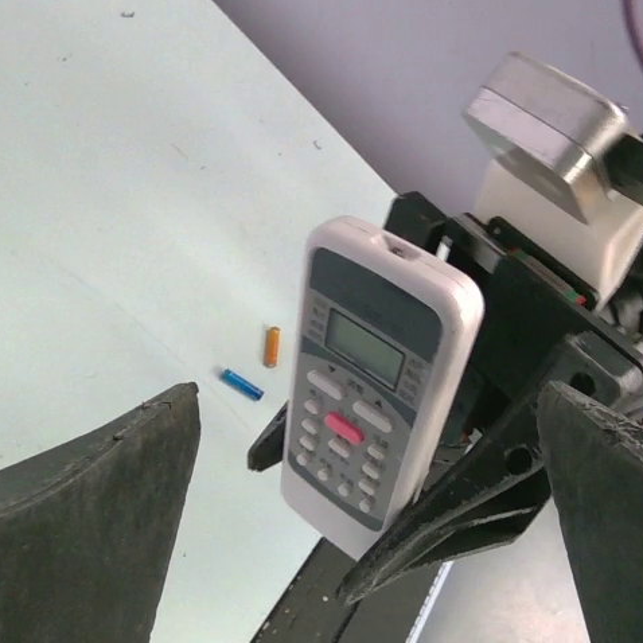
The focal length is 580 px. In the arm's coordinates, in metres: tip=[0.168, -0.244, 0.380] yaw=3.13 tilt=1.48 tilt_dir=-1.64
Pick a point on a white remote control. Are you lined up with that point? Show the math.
White remote control: at (393, 306)
Spot straight below the gripper: (94, 593)
Offset right in the picture ≈ -0.004 m
Offset up in the picture ≈ 0.017 m
Picture right, in the arm's axes = (cos(yaw), sin(yaw)) = (cos(3.13), sin(3.13)) = (-1.000, 0.012)
Picture up, in the arm's axes = (-sin(yaw), cos(yaw)) = (-0.012, -1.000)
Move = offset right · picture right + offset up · picture up = -0.004 · (-1.000, 0.012) + 0.017 · (-0.012, -1.000) = (0.004, -0.017) m
Target = tip + move = (0.168, -0.244) + (0.004, -0.017) = (0.172, -0.261) m
Length of the move = √(0.004² + (-0.017)²) = 0.017 m
Lined up (within 0.02 m)? 0.017 < 0.02, so yes
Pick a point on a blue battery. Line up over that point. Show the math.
Blue battery: at (230, 377)
Spot straight below the gripper: (94, 593)
Offset right in the picture ≈ 0.073 m
Offset up in the picture ≈ 0.195 m
Picture right, in the arm's axes = (cos(yaw), sin(yaw)) = (cos(3.13), sin(3.13)) = (-1.000, 0.012)
Picture up, in the arm's axes = (-sin(yaw), cos(yaw)) = (-0.012, -1.000)
Move = offset right · picture right + offset up · picture up = 0.073 · (-1.000, 0.012) + 0.195 · (-0.012, -1.000) = (-0.075, -0.194) m
Target = tip + move = (0.168, -0.244) + (-0.075, -0.194) = (0.093, -0.438) m
Length of the move = √((-0.075)² + (-0.194)²) = 0.208 m
Lined up to begin with (within 0.02 m)? 0.208 ≥ 0.02, so no
